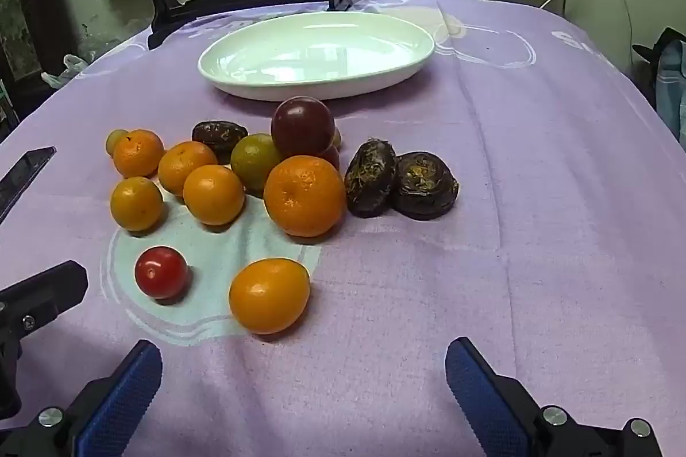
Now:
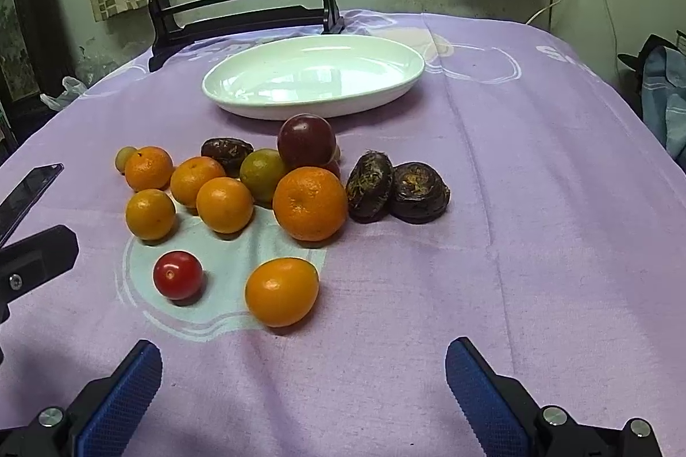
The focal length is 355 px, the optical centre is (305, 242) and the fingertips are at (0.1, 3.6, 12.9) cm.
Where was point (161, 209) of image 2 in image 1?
[146, 199]
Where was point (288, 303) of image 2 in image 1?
[275, 309]
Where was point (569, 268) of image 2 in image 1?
[587, 277]
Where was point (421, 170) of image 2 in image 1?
[428, 161]
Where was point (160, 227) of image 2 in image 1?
[145, 218]
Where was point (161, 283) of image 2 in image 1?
[142, 282]
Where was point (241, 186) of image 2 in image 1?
[230, 175]
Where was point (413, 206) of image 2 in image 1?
[418, 201]
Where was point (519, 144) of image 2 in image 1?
[533, 136]
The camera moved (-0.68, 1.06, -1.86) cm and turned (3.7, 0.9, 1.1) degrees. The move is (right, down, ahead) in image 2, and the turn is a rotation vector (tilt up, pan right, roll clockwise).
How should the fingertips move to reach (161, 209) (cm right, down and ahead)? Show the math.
Match in image 1: (146, 199)
Lens distortion: too large to triangulate
Depth ~ 23.2 cm
Right of the camera ~ -10.0 cm
Down from the camera ~ -2.3 cm
Offset = (right, down, depth) - fingertips = (-10.0, -2.3, 23.2) - (0.1, 3.6, 12.9) = (-10.1, -5.9, 10.3) cm
Between the fingers? no
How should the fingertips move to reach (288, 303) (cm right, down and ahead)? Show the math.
Match in image 1: (275, 309)
Lens distortion: small
Without the rotation = (275, 309) rotated by (-3.7, -0.9, -1.1) degrees = (270, 334)
Shift in y = 334 - 303 = 31 px
Pixels from centre = 334 - 242 = 92 px
Depth = (focal length * move down - pixels from centre * move ahead) / shift = (355 * 1.06 - 92 * (-1.86)) / 31 = (376.3 - (-171.12)) / 31 = 547.42 / 31 = 17.7 cm
Right of the camera = (x - centre x) * depth / focal length = (288 - 305) * 17.7 / 355 = -0.8 cm
Down from the camera = (y - centre y) * depth / focal length = (303 - 242) * 17.7 / 355 = 3.0 cm
Offset = (right, down, depth) - fingertips = (-0.8, 3.0, 17.7) - (0.1, 3.6, 12.9) = (-0.9, -0.6, 4.8) cm
Between the fingers? no
